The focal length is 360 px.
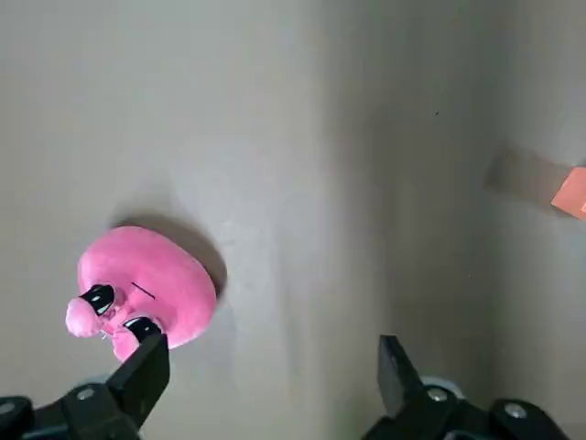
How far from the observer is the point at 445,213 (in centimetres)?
54.7

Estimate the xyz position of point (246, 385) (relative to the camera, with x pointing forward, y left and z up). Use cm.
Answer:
(62.1, 8.4, -28.1)

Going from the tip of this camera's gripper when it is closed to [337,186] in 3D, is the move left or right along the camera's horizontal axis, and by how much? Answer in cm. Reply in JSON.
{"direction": "right", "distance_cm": 7.3}

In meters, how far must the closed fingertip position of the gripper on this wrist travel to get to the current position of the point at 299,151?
0.40

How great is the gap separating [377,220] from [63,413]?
49.9cm

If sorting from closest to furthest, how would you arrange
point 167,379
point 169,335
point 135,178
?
point 167,379, point 169,335, point 135,178

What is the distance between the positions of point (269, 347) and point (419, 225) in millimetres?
319

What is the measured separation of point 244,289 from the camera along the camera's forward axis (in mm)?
578

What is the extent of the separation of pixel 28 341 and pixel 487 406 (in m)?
0.81

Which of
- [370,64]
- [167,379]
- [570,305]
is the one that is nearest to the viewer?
[167,379]

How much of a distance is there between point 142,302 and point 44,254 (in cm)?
25.2

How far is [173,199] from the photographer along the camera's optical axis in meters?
0.54

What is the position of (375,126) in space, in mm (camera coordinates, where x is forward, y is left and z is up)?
(518, -118, 143)

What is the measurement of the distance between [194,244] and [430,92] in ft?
1.38

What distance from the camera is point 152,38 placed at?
489mm

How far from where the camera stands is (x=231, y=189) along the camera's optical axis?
21.22 inches

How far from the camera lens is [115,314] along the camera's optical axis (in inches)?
16.25

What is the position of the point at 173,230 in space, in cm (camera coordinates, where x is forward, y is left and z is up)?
(55.4, 18.9, -0.9)

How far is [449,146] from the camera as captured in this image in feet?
1.72

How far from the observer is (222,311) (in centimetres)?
58.7

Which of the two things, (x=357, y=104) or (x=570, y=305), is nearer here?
(x=357, y=104)

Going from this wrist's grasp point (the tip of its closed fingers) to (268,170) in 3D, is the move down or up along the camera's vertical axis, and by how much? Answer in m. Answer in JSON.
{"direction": "up", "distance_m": 0.131}

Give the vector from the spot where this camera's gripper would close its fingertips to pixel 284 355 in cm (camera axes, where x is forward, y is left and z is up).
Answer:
(45.1, 0.9, -17.2)

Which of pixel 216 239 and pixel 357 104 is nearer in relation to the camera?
pixel 357 104

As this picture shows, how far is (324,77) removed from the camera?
1.646 feet

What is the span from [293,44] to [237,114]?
123mm

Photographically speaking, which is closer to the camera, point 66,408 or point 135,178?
point 66,408
